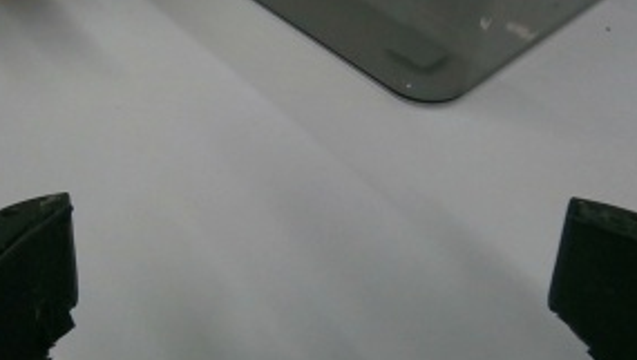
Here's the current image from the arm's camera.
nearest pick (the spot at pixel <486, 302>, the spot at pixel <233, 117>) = spot at pixel <486, 302>
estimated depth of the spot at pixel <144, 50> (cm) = 22.7
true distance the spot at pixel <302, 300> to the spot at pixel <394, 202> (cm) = 5.0
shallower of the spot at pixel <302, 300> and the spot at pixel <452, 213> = spot at pixel <302, 300>
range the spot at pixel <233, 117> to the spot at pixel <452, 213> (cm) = 9.3
